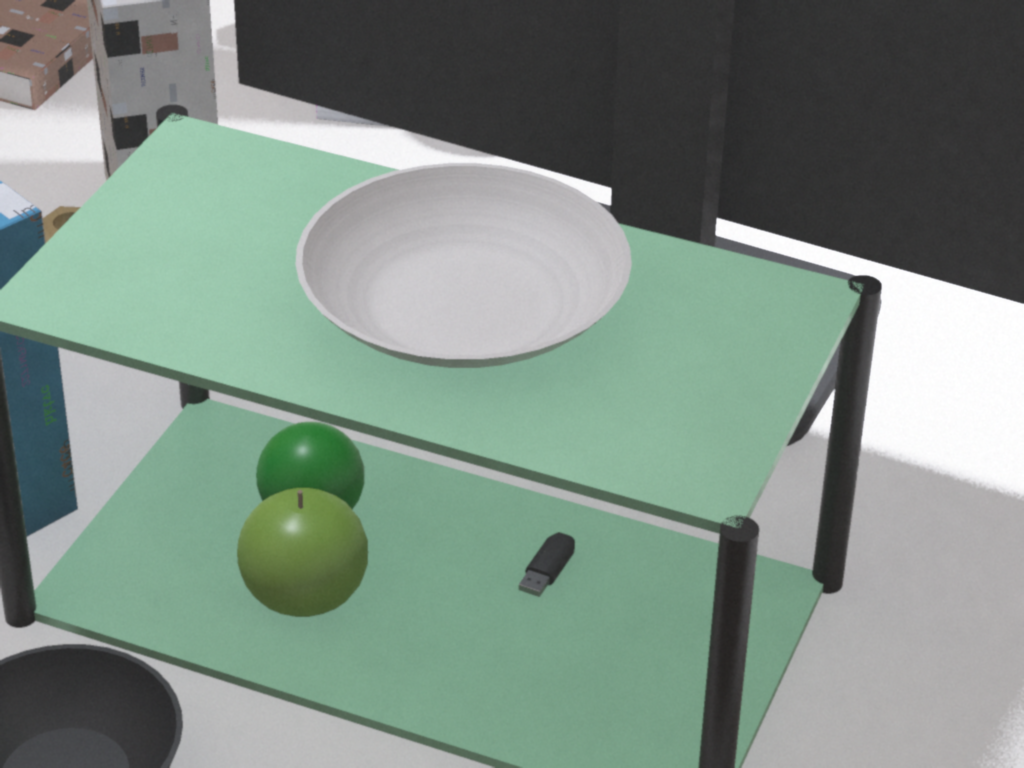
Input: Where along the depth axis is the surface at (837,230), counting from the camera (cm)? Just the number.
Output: 139
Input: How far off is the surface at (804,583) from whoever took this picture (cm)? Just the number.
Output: 131
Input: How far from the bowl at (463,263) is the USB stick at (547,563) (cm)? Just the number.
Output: 19
